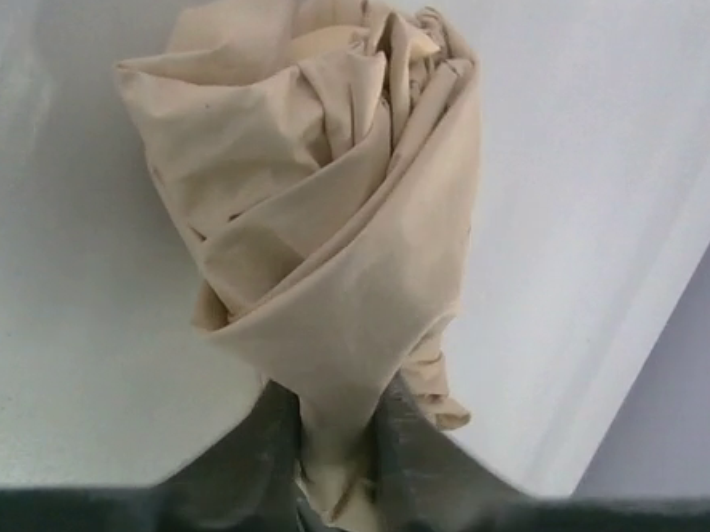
So how far away from us is point (18, 460) in this picture? approximately 118 millimetres
So how far away from us is point (431, 314) in this picture? approximately 115 millimetres
So how far away from us is the umbrella at (308, 161) in this picture? approximately 107 millimetres
So how far away from us is point (616, 153) in this picture? approximately 319 millimetres
So how far away from us is point (290, 297) in this picture? approximately 104 millimetres
So how far away from us is point (367, 156) in this picture? approximately 108 millimetres
Not the pixel distance, the real one: how far is point (431, 314) from the umbrella at (308, 161)? approximately 35 millimetres
